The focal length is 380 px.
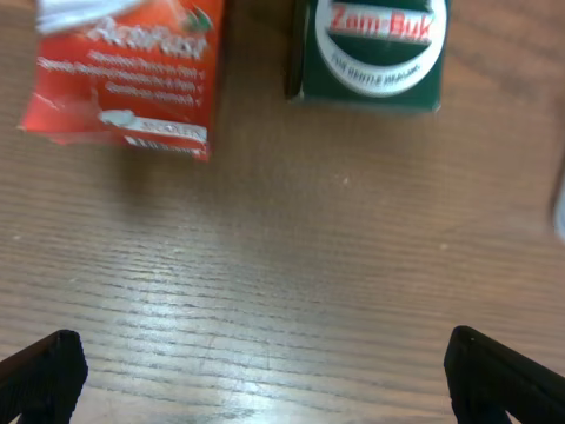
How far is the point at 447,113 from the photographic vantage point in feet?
0.651

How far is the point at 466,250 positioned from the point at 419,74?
0.099 meters

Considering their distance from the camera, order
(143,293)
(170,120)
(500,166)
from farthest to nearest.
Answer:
(500,166)
(143,293)
(170,120)

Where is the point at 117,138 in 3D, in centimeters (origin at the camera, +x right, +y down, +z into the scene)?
(-6.7, -3.0, 15.0)

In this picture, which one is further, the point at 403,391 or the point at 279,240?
the point at 403,391

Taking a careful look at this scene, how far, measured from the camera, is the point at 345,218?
0.196m

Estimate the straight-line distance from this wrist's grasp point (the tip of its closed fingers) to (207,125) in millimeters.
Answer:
87

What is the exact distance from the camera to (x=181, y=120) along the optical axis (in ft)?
0.459

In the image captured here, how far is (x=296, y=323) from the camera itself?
7.83 inches

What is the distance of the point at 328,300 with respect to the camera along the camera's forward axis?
20.0cm

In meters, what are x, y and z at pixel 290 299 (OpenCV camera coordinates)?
(0.003, 0.045, 0.197)

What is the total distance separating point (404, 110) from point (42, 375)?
16.2 centimetres

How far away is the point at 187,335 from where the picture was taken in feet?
0.621

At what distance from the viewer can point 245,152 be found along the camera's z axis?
183 millimetres

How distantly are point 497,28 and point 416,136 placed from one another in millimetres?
67

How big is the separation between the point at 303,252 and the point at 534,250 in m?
0.131

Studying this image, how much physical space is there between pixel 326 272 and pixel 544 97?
14.6 cm

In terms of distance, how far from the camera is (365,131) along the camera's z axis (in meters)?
0.192

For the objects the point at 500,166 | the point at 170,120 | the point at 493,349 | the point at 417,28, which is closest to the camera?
the point at 493,349

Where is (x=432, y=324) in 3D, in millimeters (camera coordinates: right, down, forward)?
(81, 61, 213)

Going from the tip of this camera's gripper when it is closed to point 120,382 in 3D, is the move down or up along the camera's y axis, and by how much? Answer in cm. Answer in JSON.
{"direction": "down", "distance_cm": 5.2}

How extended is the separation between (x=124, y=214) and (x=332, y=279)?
0.108m

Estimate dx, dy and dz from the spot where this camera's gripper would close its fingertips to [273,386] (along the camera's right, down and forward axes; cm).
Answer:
(0.3, 5.9, 10.7)

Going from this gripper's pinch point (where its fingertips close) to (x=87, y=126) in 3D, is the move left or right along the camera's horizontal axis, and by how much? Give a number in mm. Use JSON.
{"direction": "left", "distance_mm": 65}

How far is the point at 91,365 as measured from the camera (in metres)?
0.182

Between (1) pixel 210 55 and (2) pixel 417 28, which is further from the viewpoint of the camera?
(2) pixel 417 28
